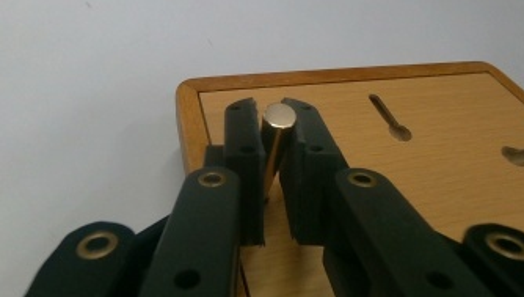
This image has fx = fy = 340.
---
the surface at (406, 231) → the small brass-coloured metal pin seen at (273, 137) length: 4.5 cm
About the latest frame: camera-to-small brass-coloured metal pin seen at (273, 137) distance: 9.7 cm
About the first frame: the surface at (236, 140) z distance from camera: 8.8 cm
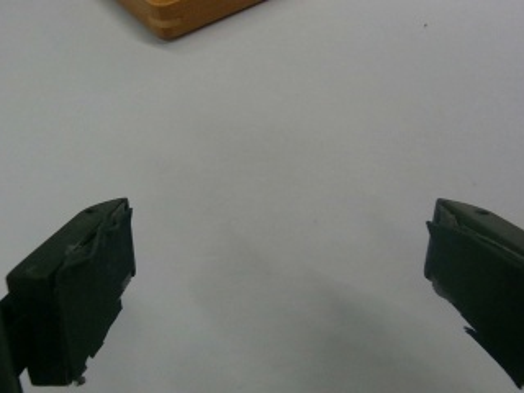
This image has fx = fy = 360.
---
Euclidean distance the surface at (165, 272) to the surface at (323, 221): 6.5 cm
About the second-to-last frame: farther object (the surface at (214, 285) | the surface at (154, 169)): the surface at (154, 169)
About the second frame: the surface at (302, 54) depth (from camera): 20.0 cm
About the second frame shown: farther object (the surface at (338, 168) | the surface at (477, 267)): the surface at (338, 168)
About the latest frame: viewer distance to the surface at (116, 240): 8.1 cm
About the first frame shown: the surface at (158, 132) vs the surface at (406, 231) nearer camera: the surface at (406, 231)
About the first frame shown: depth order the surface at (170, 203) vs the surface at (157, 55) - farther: the surface at (157, 55)
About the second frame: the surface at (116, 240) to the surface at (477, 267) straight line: 7.8 cm
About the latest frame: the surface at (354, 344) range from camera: 12.3 cm
